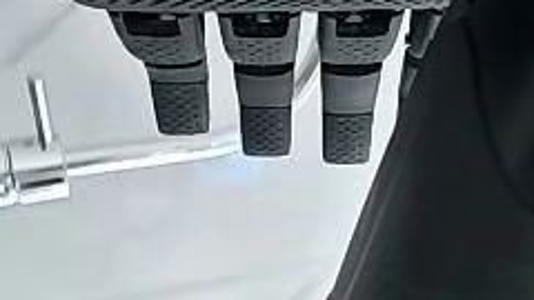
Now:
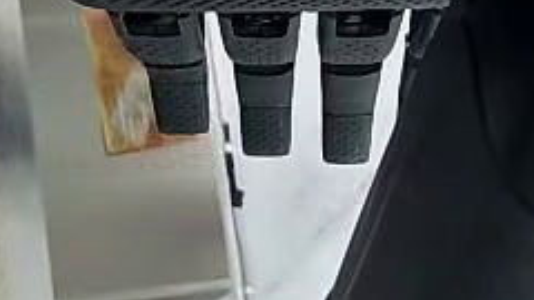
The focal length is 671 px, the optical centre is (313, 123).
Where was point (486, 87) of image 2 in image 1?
on the gripper
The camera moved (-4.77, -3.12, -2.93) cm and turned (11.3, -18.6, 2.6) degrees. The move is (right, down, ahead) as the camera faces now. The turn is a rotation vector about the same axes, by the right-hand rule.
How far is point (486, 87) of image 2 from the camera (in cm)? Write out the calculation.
In image 1: it moves with the camera, so can't triangulate
Depth by eye ≈ 6.2 cm
